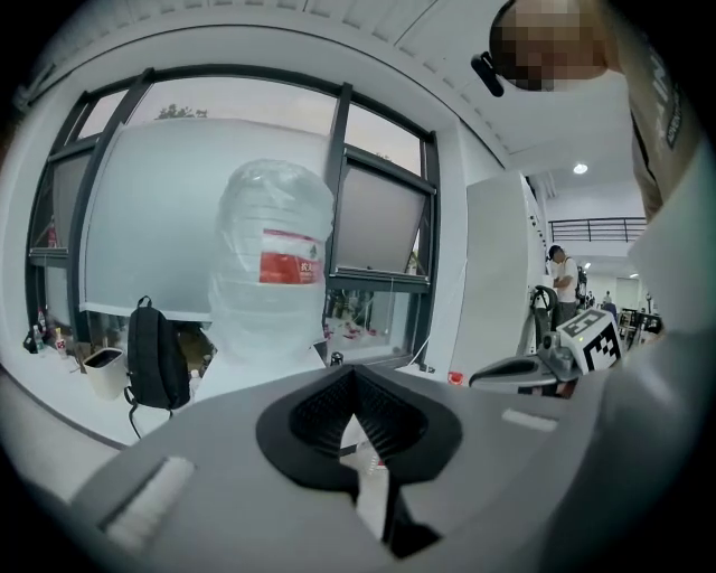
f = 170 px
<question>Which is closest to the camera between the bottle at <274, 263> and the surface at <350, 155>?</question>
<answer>the bottle at <274, 263></answer>
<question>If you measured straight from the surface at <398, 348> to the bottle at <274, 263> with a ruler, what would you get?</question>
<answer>151.9 cm</answer>
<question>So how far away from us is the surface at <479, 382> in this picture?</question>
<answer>15.8 cm</answer>
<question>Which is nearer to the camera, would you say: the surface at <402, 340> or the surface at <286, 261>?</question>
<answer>the surface at <286, 261></answer>
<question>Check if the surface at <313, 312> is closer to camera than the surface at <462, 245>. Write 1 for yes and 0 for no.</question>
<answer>1</answer>
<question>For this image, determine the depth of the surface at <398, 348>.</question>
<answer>152.7 cm</answer>
